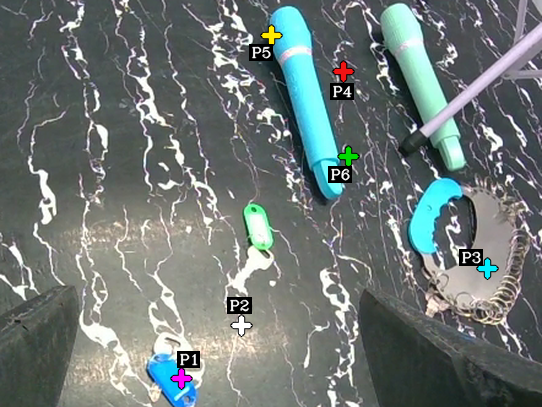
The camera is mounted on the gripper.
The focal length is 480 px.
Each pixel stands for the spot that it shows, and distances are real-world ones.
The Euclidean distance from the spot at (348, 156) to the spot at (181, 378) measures 0.308 m.
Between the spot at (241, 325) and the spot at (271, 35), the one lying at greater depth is the spot at (271, 35).
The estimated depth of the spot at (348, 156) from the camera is 0.550 m.
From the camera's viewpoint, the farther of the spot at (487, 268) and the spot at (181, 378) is the spot at (487, 268).
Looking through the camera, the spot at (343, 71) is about 0.616 m away.
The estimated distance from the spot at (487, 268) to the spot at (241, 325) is 0.292 m.
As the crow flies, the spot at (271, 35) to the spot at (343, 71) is 0.103 m.
